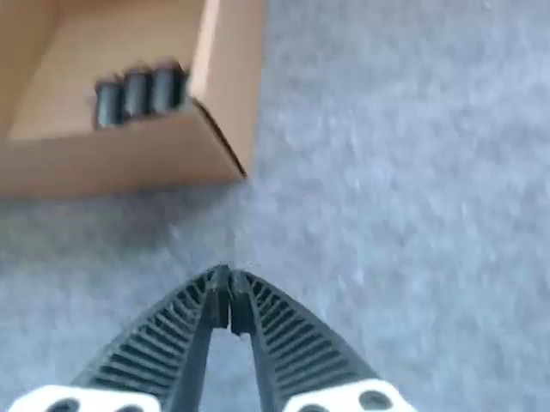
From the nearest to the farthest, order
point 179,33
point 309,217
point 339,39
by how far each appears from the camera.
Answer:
1. point 309,217
2. point 339,39
3. point 179,33

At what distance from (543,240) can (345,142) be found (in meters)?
0.086

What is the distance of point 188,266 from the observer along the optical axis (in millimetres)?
178

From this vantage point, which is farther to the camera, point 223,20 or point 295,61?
point 295,61

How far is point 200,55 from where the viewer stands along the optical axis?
15.4cm

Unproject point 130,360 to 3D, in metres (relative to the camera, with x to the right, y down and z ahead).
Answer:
(-0.029, 0.034, 0.083)

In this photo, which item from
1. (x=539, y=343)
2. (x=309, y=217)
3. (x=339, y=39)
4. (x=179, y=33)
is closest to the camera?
(x=539, y=343)

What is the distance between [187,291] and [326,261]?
0.228 feet

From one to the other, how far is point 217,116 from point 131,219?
7.7cm

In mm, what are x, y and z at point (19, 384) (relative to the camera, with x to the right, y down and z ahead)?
(-115, 85, 180)

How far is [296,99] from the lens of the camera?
0.663ft

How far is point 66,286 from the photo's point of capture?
0.636 ft

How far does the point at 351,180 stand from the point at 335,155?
0.60 inches

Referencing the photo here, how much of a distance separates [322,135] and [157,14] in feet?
0.528

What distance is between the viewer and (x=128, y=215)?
7.89 inches

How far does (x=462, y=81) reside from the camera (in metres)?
0.180

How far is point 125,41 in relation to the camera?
0.870 ft

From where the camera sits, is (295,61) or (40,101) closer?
(295,61)

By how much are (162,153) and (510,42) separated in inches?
6.66

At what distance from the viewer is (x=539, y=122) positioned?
0.162 metres

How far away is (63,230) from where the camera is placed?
0.687 feet

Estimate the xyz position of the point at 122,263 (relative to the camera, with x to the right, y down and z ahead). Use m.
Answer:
(-0.070, 0.031, 0.189)

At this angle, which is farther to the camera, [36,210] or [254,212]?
[36,210]
